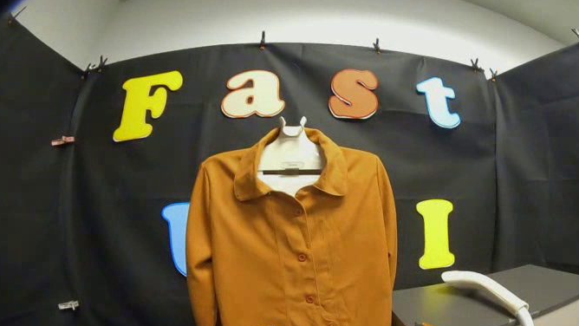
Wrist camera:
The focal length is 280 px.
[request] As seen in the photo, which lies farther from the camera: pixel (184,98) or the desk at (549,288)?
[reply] pixel (184,98)
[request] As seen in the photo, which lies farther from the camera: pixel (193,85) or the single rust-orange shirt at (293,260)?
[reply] pixel (193,85)
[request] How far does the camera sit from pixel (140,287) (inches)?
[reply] roughly 31.2 inches
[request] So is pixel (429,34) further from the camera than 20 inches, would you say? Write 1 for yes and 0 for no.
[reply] 1
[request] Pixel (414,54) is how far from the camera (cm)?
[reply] roughly 116.3 centimetres
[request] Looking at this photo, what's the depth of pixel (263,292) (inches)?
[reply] roughly 19.0 inches
